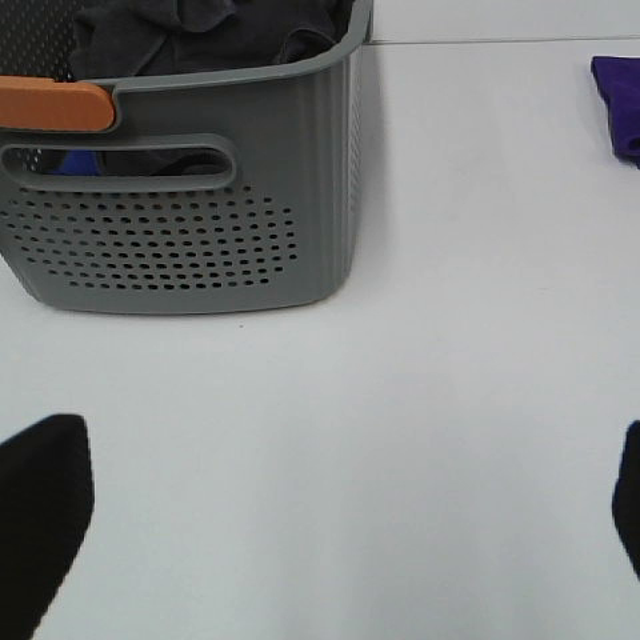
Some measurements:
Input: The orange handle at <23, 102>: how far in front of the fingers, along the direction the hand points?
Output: 0.218 m.
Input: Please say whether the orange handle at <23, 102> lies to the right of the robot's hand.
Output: Nope.
